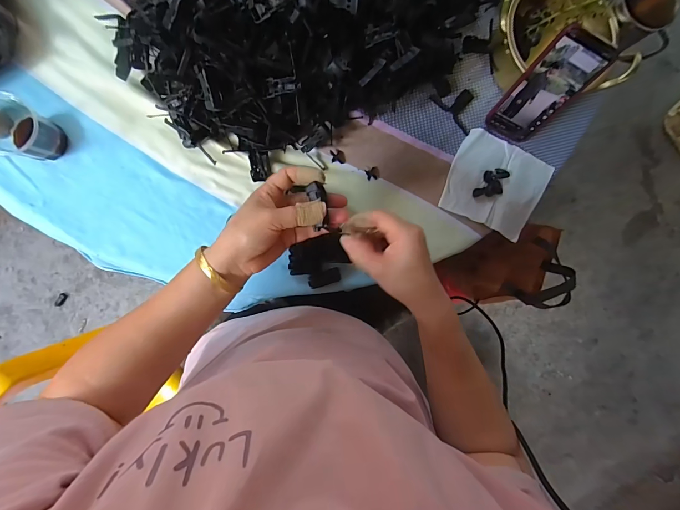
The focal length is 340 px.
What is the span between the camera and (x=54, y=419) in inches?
8.19

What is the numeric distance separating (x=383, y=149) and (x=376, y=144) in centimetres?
1.2

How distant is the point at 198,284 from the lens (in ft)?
1.000

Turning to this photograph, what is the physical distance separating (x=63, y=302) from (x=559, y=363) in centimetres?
199.3

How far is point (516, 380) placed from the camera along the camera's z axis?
146.8 centimetres

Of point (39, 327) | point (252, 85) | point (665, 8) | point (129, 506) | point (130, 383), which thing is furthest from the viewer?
point (39, 327)

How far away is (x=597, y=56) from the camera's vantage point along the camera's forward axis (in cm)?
42.4

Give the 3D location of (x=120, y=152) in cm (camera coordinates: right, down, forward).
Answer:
(-30.4, -14.2, 46.6)

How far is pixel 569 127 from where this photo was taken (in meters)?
0.564

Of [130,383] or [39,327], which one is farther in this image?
[39,327]

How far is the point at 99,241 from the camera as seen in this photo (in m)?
0.466

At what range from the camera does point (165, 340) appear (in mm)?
300

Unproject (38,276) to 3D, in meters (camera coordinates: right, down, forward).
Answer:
(-1.096, 0.078, 1.225)

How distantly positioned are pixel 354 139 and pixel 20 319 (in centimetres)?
143.6

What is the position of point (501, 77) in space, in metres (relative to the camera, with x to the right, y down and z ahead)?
(0.252, -0.277, 0.527)

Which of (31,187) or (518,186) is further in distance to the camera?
(518,186)

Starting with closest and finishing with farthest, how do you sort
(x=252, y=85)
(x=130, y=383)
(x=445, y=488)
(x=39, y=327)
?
(x=445, y=488)
(x=130, y=383)
(x=252, y=85)
(x=39, y=327)

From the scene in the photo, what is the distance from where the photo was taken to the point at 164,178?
47.4cm

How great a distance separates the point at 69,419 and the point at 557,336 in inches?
66.41

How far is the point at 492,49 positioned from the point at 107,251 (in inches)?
25.72

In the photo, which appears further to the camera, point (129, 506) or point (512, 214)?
point (512, 214)

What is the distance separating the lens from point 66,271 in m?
1.226

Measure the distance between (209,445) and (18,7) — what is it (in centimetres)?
62.0
